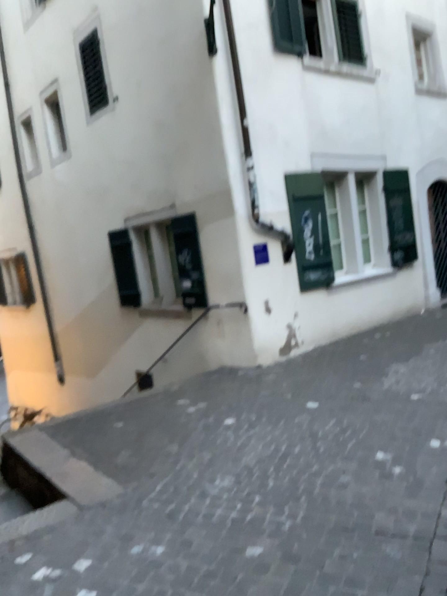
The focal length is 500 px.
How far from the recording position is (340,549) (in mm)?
2543

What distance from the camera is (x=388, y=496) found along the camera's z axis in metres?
3.07

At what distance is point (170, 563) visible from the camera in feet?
8.43

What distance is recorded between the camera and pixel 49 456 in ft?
14.7

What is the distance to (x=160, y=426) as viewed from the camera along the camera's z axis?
4.88 m

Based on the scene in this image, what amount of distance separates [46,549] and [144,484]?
2.86ft

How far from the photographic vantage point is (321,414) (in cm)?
462

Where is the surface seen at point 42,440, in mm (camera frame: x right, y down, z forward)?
(-1788, 1471, 4973)

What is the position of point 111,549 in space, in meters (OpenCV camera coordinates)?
(-0.61, 1.43, 2.78)

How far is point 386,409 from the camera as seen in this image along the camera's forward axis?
15.0ft

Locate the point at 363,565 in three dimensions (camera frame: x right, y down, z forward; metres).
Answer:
(0.67, 1.31, 2.40)

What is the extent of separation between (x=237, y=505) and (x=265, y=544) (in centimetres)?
49

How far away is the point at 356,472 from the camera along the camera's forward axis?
135 inches

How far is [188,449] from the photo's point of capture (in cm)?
417
